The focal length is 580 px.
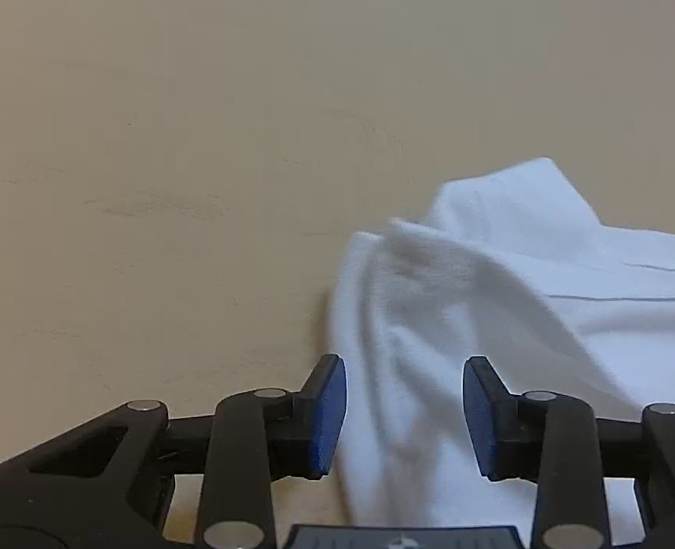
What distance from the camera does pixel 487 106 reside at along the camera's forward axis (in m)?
0.32

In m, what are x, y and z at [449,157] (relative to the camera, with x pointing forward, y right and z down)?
(0.289, 0.057, -0.060)

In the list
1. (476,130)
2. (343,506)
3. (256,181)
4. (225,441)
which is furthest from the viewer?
(476,130)

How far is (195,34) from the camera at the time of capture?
0.29 m

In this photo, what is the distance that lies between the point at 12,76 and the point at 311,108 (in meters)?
0.16

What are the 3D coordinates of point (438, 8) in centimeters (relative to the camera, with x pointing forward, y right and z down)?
(35.7, 6.5, -17.9)

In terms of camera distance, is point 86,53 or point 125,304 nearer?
point 125,304

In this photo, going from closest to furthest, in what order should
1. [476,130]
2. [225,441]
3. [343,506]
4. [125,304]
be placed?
[225,441] → [343,506] → [125,304] → [476,130]

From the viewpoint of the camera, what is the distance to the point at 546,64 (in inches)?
14.14

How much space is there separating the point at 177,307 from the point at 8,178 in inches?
3.86

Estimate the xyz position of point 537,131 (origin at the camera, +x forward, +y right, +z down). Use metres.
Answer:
(0.318, 0.117, -0.084)

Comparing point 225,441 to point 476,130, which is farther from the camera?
point 476,130

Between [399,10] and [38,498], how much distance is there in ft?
1.16

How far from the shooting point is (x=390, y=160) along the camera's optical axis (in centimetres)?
27.6

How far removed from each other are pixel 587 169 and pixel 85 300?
0.28m

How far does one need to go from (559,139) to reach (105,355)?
273 millimetres

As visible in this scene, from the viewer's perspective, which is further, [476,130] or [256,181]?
[476,130]

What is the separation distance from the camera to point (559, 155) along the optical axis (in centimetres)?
31.3

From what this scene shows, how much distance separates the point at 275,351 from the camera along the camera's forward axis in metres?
0.22

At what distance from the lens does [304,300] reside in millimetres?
230

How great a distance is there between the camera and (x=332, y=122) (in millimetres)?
280

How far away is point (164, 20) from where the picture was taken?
0.948ft

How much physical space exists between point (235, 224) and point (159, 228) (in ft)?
0.10
